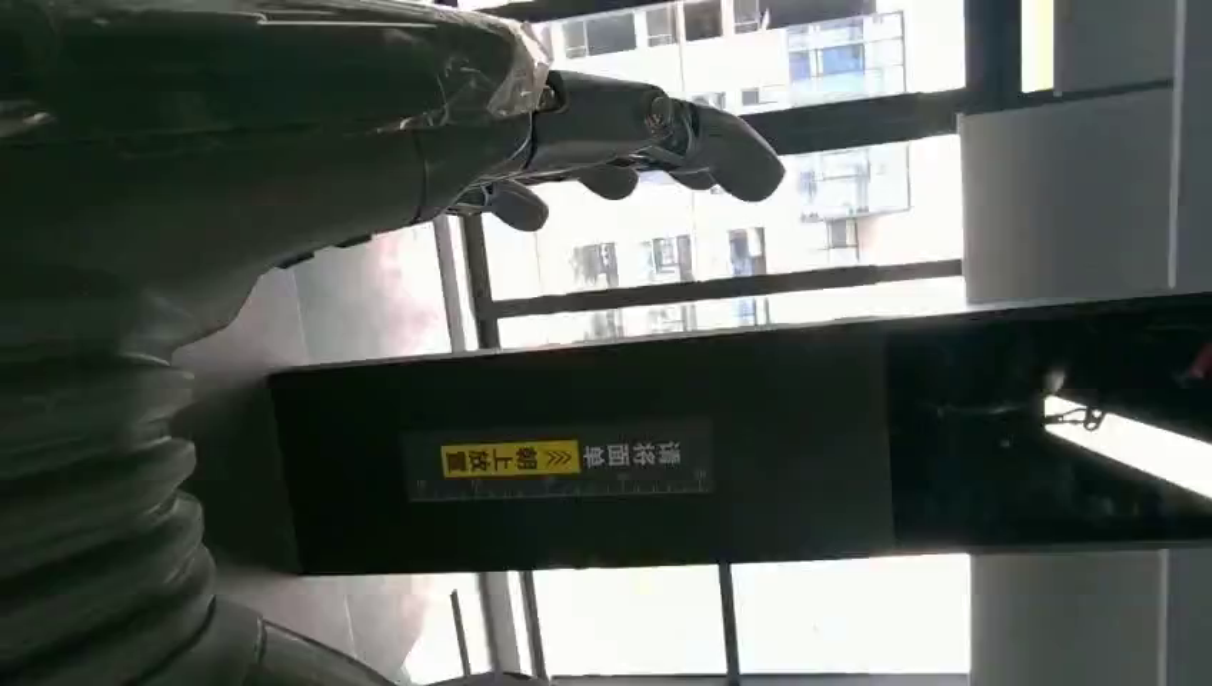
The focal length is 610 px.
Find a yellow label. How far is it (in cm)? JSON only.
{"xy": [528, 458], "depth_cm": 38.9}
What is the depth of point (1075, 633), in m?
1.818
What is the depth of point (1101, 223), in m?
1.773
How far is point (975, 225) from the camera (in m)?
1.874
